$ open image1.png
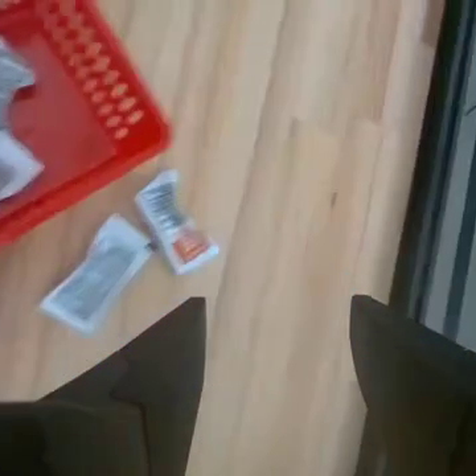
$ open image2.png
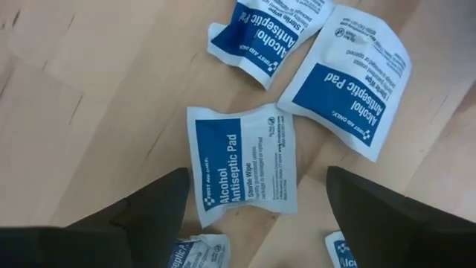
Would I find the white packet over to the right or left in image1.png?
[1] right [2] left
2

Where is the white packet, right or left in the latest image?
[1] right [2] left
1

